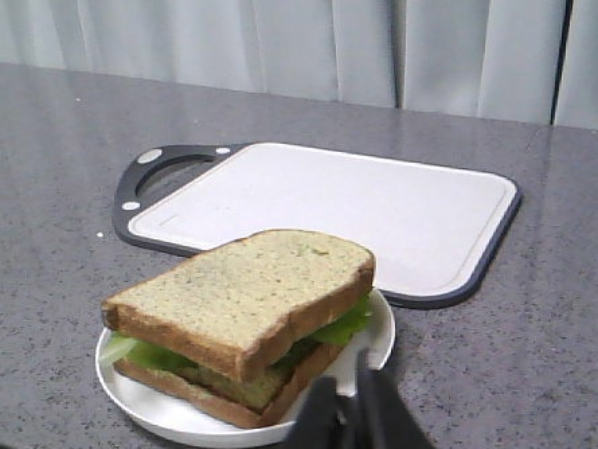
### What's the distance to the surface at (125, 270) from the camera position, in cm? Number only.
53.4

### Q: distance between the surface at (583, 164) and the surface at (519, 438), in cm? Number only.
41.1

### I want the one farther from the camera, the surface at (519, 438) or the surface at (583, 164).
surface at (583, 164)

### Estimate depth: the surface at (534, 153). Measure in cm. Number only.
70.7

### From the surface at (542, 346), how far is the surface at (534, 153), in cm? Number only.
34.3

